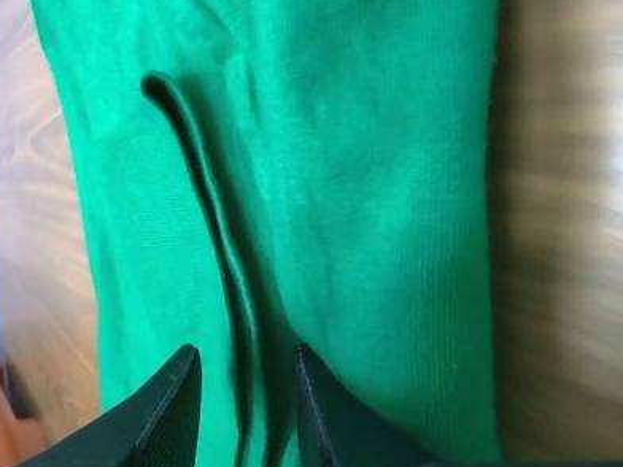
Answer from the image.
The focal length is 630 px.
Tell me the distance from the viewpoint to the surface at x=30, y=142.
0.37 meters.
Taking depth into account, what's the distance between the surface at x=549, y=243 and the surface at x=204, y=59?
0.11 meters.
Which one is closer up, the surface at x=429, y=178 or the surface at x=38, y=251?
The surface at x=429, y=178.
